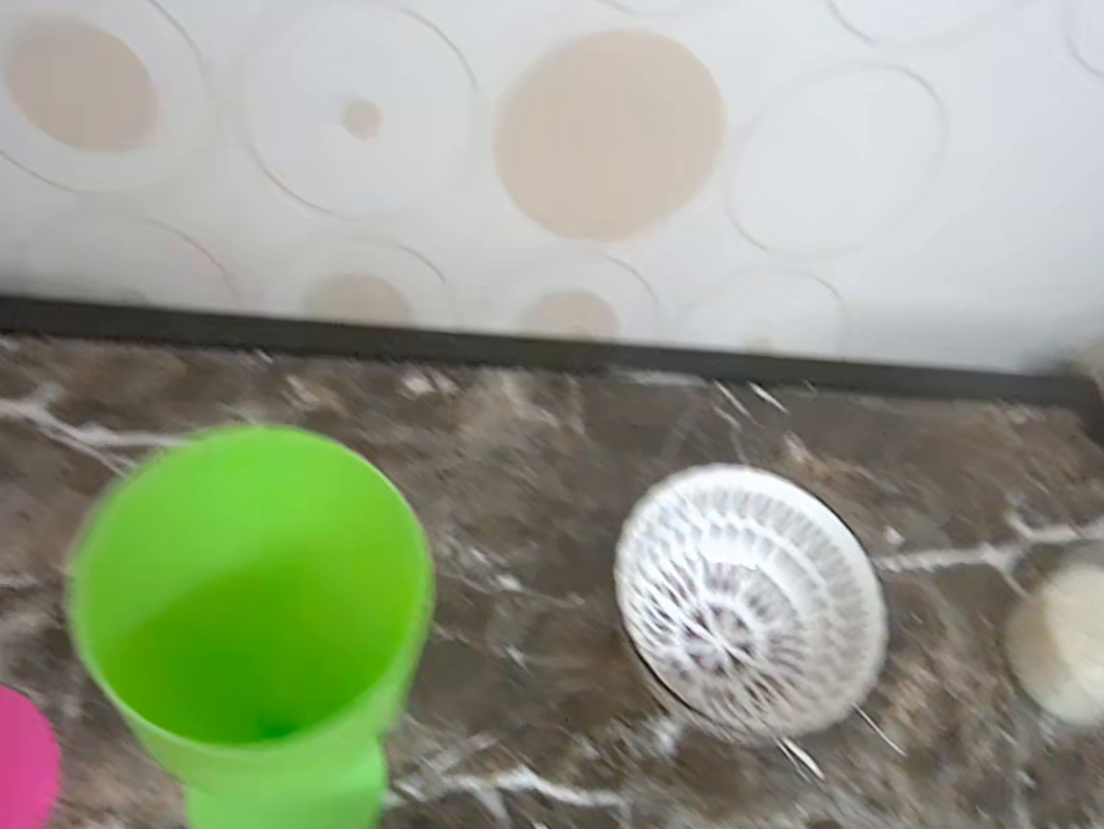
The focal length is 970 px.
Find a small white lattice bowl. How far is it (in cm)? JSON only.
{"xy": [742, 571], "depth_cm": 43.7}
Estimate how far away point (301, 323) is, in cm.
49.8
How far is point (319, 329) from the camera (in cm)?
49.3
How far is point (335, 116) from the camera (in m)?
0.418
